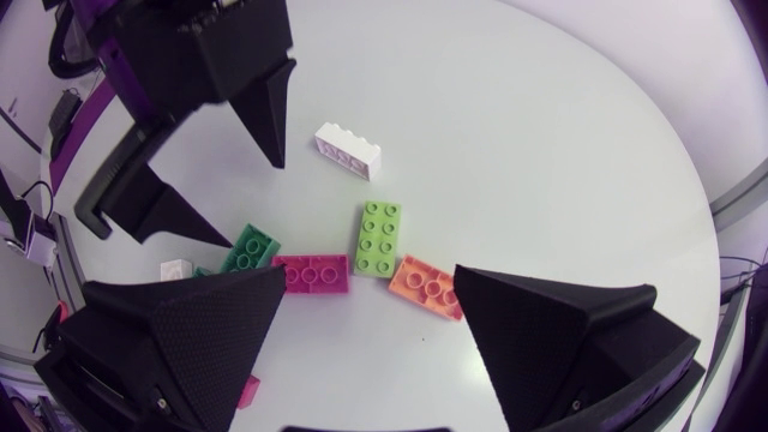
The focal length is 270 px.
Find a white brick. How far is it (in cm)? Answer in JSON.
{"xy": [348, 151], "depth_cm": 23.9}
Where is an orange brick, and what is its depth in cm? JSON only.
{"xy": [423, 286], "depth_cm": 20.4}
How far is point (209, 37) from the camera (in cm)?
5.7
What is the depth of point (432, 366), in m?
0.192
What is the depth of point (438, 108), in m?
0.294
